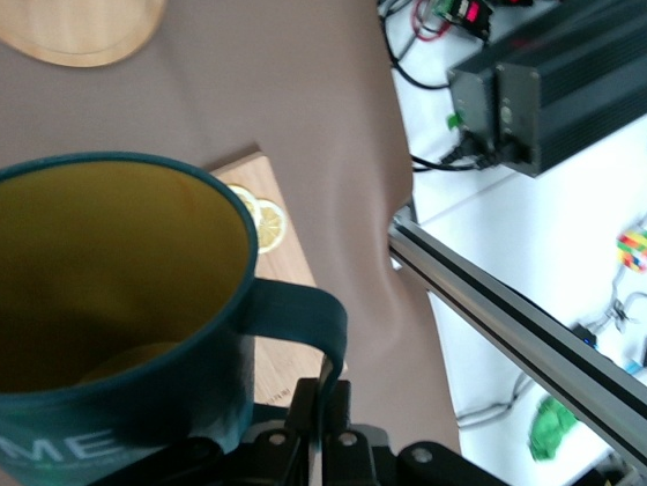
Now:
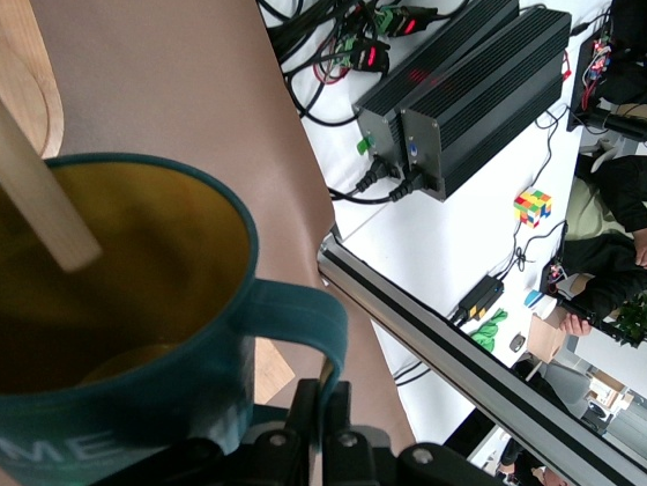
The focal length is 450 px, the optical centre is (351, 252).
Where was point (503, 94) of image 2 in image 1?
[616, 62]
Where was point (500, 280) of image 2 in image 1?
[593, 334]
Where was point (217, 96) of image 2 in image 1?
[311, 19]
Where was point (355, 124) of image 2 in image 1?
[447, 92]
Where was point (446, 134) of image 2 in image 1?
[547, 89]
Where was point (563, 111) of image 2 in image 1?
out of view
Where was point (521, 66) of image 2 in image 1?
[640, 34]
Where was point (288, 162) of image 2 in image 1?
[372, 110]
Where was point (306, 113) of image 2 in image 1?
[397, 66]
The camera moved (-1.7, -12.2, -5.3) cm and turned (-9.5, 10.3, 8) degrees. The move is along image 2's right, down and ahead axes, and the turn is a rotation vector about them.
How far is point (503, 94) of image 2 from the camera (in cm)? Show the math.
In image 1: (616, 62)
Lens distortion: small
Corrected for the turn = (616, 62) rotated by (9.5, -10.3, -8) degrees = (502, -44)
Disparity in y = -44 - 94 = -138 px
Pixels from centre = -44 - 252 = -296 px
Depth = (focal length * move down - pixels from centre * move ahead) / disparity = (450 * (-12.2) - (-296) * (-5.3)) / (-138) = (-5490 - 1568.8) / (-138) = -7058.8 / (-138) = 51.2 cm
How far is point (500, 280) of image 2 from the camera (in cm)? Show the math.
In image 1: (593, 334)
Lens distortion: small
Corrected for the turn = (593, 334) rotated by (9.5, -10.3, -8) degrees = (498, 229)
Disparity in y = 229 - 280 = -51 px
Pixels from centre = 229 - 252 = -23 px
Depth = (focal length * move down - pixels from centre * move ahead) / disparity = (450 * (-12.2) - (-23) * (-5.3)) / (-51) = (-5490 - 121.9) / (-51) = -5611.9 / (-51) = 110.0 cm
